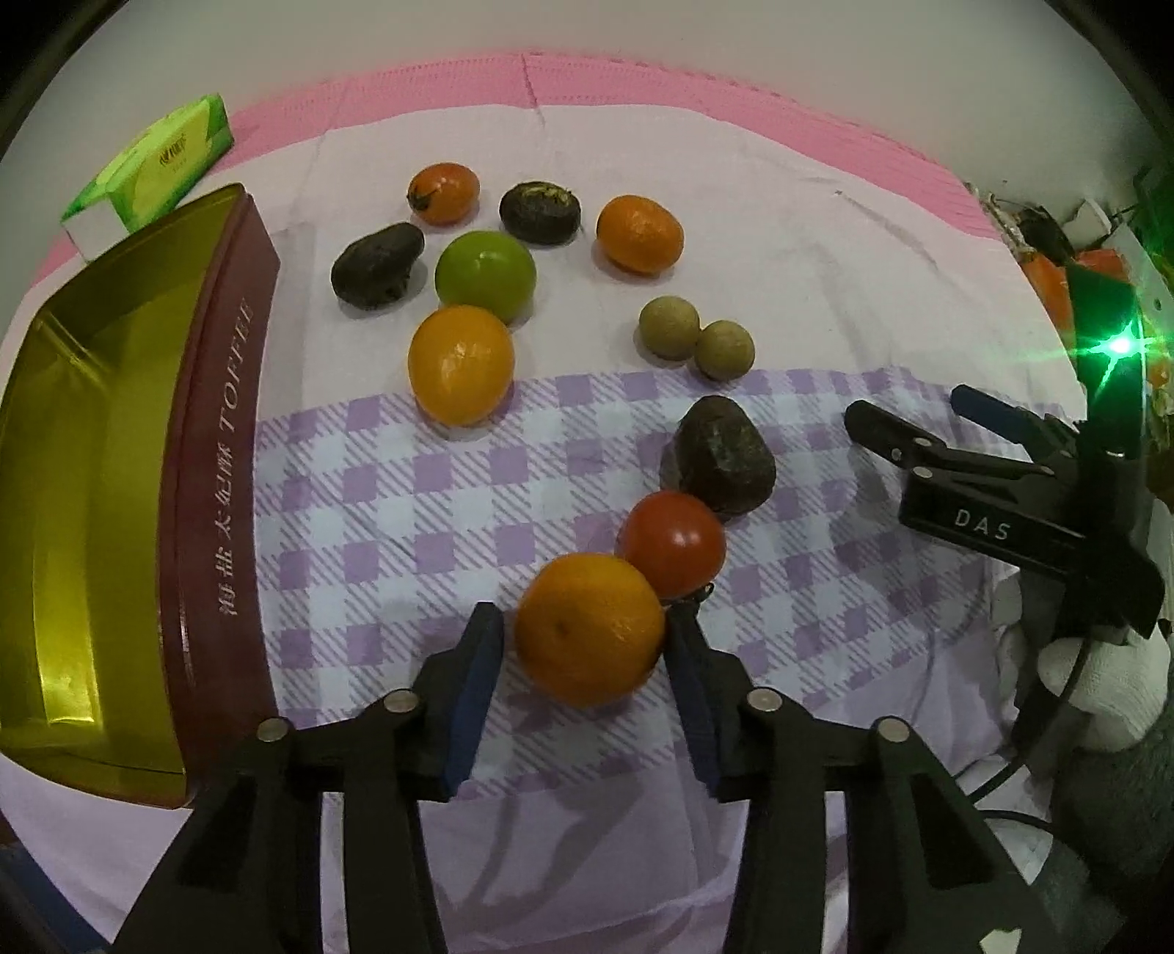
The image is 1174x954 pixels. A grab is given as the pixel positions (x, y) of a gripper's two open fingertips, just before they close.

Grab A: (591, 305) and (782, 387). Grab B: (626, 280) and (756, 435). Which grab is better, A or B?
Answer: A

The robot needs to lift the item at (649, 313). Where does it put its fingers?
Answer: [[677, 388], [701, 314]]

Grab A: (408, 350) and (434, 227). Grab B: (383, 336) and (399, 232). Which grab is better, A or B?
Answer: B

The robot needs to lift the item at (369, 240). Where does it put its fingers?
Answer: [[317, 272], [462, 274]]

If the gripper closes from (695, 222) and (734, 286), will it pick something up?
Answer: No

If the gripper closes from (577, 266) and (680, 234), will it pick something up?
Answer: Yes

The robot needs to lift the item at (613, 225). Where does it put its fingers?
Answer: [[561, 248], [696, 244]]

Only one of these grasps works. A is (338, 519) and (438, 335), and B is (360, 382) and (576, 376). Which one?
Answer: B

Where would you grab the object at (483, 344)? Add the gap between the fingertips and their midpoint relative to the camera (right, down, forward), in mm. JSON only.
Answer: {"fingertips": [[385, 400], [544, 369]], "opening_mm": 57, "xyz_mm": [-41, -39, 148]}

